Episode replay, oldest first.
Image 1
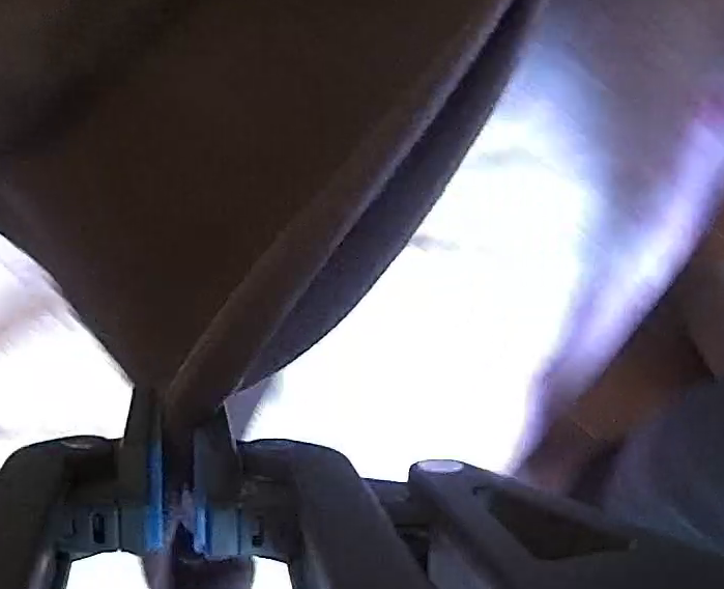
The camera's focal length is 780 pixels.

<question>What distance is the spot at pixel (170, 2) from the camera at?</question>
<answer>About 44.5 centimeters</answer>
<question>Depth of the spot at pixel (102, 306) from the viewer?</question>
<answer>About 41.9 centimeters</answer>
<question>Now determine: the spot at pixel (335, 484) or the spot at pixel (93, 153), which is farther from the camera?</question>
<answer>The spot at pixel (93, 153)</answer>
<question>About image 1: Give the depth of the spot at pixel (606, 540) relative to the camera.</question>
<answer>About 8.4 centimeters</answer>
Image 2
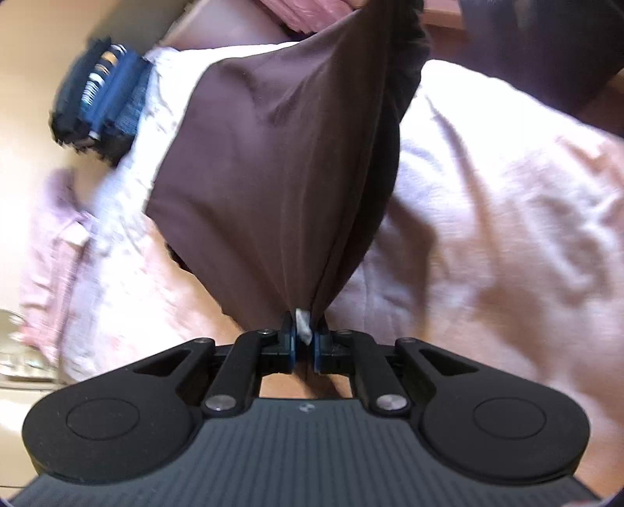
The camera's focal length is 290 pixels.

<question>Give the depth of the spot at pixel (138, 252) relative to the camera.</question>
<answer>About 60.9 centimeters</answer>
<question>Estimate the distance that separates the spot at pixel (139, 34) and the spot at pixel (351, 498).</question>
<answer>About 145.5 centimeters</answer>
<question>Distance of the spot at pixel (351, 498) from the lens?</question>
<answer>About 3.6 centimeters</answer>
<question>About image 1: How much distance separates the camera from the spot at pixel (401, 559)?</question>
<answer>About 7.9 centimeters</answer>
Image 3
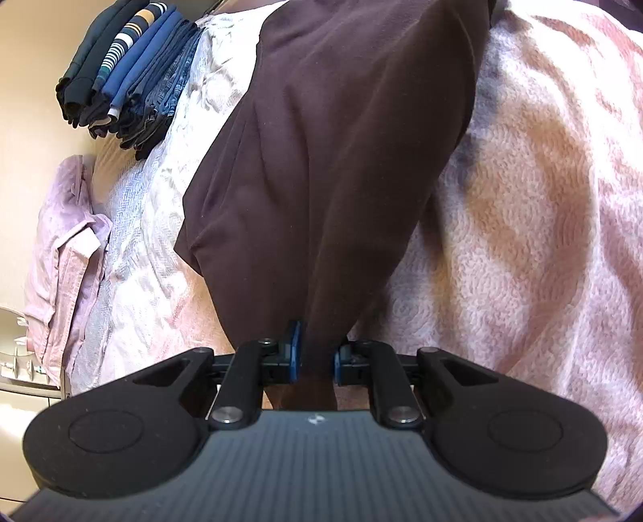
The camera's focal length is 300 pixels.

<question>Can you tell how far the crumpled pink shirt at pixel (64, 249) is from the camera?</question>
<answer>About 61.6 centimeters</answer>
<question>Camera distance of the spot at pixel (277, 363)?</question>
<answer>About 9.8 centimeters</answer>
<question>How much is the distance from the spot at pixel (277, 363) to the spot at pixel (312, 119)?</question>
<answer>About 16.1 centimeters</answer>
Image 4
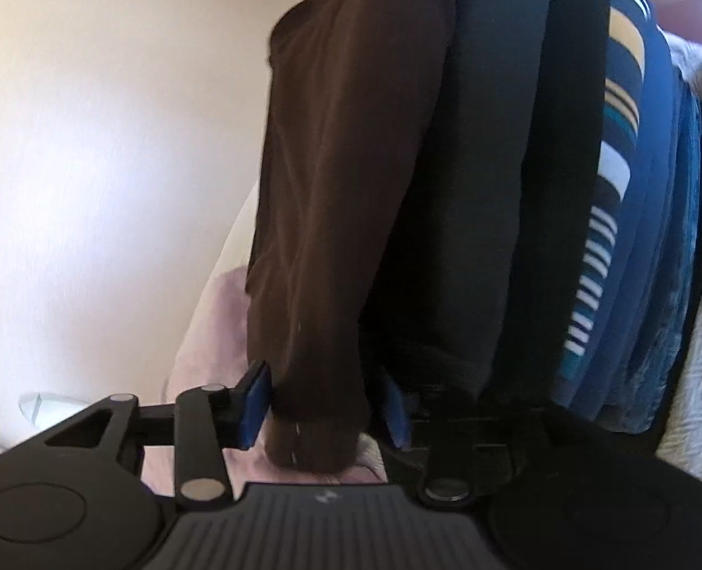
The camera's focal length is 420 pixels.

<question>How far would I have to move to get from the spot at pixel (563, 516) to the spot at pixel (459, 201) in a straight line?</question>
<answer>About 8.6 centimeters</answer>
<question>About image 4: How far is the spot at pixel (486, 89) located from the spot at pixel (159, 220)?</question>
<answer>About 77.6 centimeters</answer>
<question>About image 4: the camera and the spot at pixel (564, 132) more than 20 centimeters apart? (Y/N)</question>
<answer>N</answer>
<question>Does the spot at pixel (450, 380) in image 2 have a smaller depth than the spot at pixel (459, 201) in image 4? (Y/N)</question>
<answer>Y</answer>
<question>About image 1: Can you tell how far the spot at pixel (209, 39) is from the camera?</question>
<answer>About 43.6 centimeters</answer>
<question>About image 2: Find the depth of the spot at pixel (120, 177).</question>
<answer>About 81.4 centimeters</answer>
